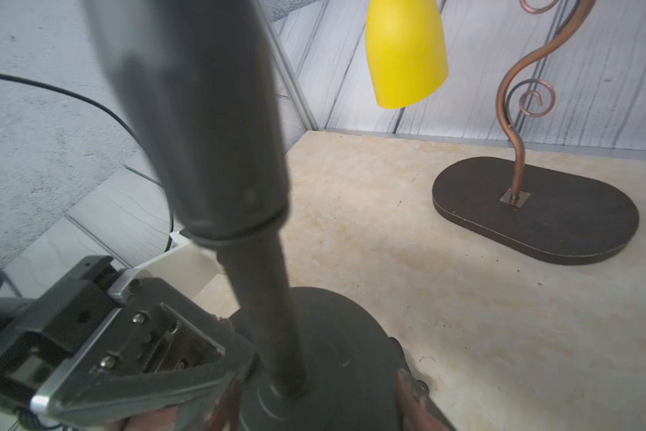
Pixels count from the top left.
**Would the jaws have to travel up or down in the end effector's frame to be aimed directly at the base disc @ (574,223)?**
down

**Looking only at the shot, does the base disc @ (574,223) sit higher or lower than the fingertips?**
higher

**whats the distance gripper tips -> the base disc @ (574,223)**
35.2 centimeters

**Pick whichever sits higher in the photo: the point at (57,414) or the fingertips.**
the fingertips

